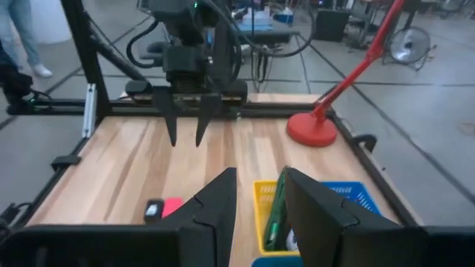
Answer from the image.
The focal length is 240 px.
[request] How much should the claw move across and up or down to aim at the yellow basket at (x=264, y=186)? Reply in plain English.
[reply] Approximately 4.1 cm right and 21.1 cm down.
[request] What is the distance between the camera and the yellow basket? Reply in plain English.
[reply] 48.6 cm, roughly.
